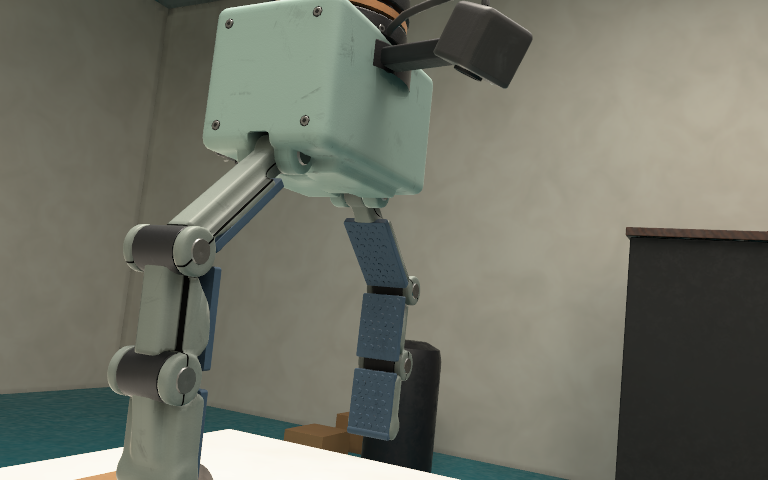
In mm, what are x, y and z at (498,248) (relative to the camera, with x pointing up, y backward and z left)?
(-65, -5044, -878)

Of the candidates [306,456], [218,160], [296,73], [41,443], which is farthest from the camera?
[218,160]

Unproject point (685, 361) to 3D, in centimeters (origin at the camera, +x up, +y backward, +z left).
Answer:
(-66.5, -360.0, -165.0)

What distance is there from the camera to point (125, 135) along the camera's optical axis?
21.713 ft

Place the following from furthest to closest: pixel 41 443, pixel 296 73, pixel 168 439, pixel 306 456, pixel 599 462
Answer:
1. pixel 599 462
2. pixel 41 443
3. pixel 306 456
4. pixel 296 73
5. pixel 168 439

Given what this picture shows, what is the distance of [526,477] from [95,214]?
4.581 metres

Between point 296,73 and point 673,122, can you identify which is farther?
point 673,122

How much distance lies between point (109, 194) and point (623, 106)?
4.784 m

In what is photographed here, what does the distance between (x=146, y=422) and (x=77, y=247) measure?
21.652 ft

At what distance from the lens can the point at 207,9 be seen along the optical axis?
22.287 ft

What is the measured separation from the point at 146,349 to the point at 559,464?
15.941ft

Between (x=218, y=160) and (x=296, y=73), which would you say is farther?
(x=218, y=160)

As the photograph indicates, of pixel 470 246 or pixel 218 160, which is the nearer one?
pixel 470 246

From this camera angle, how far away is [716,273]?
3.594 metres

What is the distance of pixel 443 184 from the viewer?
5326 millimetres

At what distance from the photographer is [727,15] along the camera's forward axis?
14.940ft

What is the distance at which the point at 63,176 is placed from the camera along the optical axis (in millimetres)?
6014

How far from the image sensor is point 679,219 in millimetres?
4504

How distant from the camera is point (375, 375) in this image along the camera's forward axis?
34.2cm

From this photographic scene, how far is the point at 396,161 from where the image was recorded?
28.9 centimetres

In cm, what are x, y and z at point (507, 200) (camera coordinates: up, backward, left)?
(30.4, -506.7, -95.1)

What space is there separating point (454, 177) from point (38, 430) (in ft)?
11.483

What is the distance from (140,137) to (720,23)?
5.353 meters
